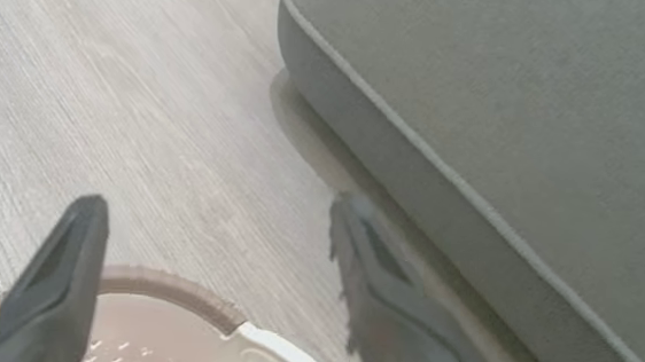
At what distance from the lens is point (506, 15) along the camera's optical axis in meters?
0.401

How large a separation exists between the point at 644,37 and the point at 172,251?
0.355 meters

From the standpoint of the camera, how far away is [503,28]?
405 mm

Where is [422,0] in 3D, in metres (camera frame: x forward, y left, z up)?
(0.434, -0.075, 0.138)

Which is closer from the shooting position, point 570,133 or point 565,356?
point 570,133

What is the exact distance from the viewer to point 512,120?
42.1cm

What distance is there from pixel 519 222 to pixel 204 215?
249 mm

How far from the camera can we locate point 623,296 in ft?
1.360

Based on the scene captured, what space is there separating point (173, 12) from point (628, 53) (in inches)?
18.38

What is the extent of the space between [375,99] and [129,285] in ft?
0.981

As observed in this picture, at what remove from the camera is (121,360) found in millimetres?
272

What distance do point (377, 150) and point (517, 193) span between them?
132 millimetres

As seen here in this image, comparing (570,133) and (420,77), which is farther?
(420,77)

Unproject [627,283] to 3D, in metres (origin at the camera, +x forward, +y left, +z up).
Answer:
(0.410, -0.201, -0.068)

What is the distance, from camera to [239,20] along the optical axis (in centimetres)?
68.6

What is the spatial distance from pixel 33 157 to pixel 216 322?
0.882 ft

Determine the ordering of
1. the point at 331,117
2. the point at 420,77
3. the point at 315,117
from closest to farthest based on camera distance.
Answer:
1. the point at 420,77
2. the point at 331,117
3. the point at 315,117

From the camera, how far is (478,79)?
427 mm

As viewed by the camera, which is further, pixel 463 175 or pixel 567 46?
pixel 463 175

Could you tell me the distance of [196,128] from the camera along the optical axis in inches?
21.17

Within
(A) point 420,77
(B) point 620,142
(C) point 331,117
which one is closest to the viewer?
(B) point 620,142

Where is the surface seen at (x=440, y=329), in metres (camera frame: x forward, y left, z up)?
(0.084, -0.016, -0.021)

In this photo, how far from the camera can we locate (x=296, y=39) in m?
0.535
